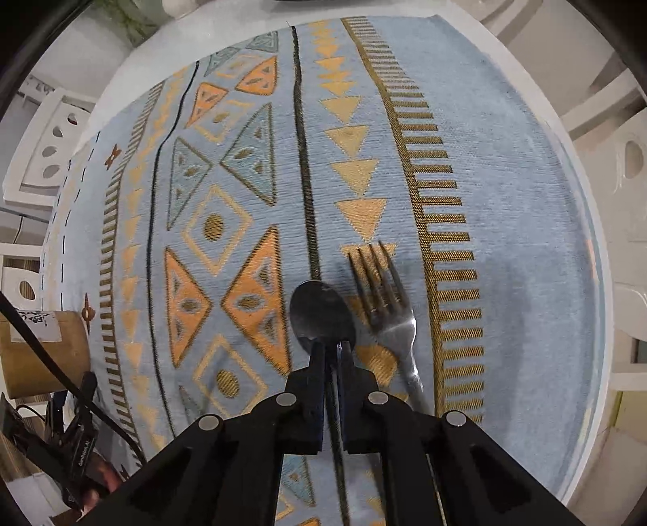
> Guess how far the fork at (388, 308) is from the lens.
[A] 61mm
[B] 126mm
[B] 126mm
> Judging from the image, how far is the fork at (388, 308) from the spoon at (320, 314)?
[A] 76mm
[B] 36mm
[B] 36mm
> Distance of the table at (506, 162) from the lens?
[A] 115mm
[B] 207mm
[A] 115mm
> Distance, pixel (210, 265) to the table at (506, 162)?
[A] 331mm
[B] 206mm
[B] 206mm
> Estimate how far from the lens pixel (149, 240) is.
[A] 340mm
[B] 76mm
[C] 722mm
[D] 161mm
[D] 161mm
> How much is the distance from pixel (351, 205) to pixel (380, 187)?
20mm
